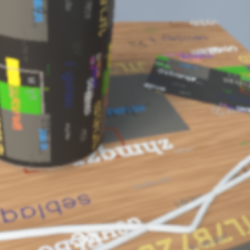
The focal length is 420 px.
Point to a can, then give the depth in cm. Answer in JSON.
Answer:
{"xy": [35, 13], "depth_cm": 17.4}

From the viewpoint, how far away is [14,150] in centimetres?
21.6

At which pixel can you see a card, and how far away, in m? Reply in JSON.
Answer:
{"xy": [204, 85], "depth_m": 0.314}

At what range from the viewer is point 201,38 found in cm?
38.3

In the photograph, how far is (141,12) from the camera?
275.5cm

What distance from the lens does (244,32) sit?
2737mm

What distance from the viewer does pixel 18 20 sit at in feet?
0.58

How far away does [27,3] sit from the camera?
6.75 inches

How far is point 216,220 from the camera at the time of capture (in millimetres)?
208
